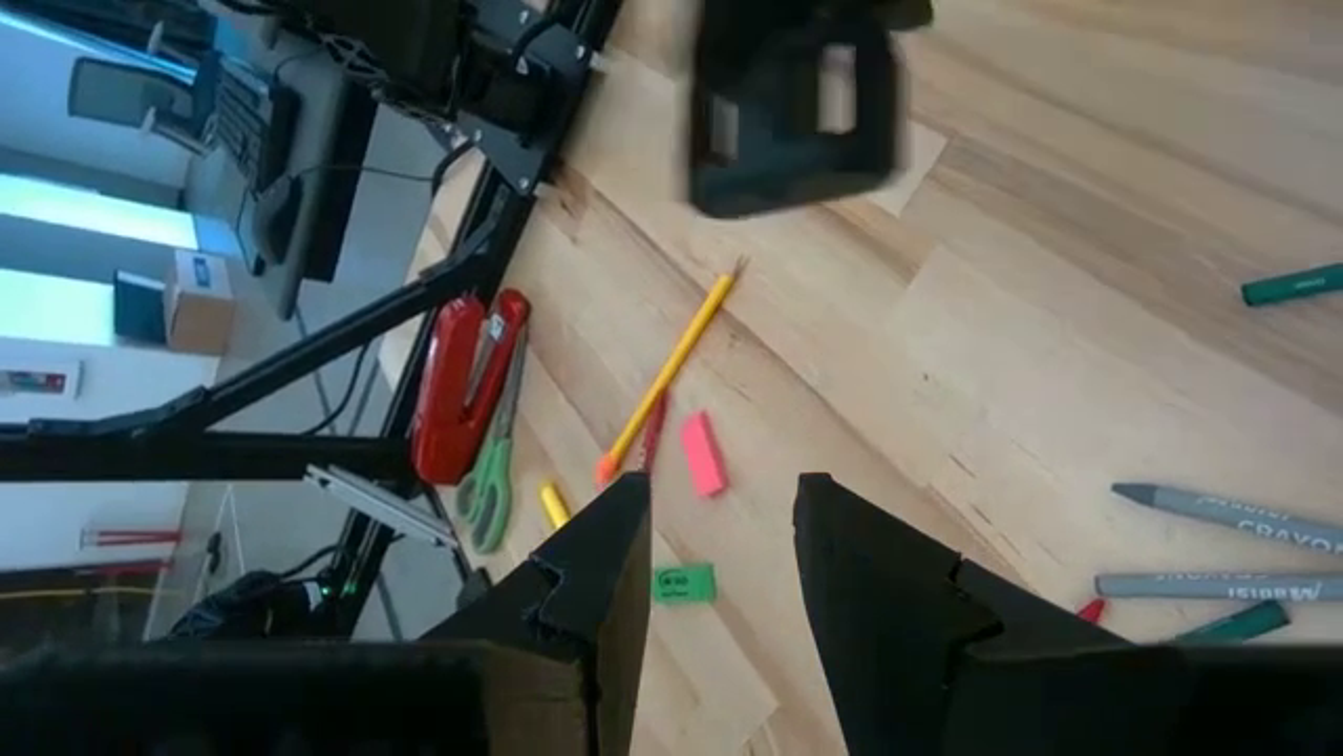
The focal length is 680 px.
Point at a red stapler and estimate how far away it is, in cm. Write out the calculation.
Pixel: (469, 353)
Edge pixels: (425, 479), (484, 310)
Span in pixels = sqrt((484 - 425)**2 + (479 - 310)**2) = 179 px
Real span ~ 15.8 cm
Distance from the camera = focal length * real span / span in pixels = 680 * 15.8 / 179 = 60.0 cm
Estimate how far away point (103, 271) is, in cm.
474.1
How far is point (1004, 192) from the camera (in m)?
0.294
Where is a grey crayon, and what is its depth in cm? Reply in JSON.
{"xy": [1255, 521], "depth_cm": 22.3}
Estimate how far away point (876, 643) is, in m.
0.076
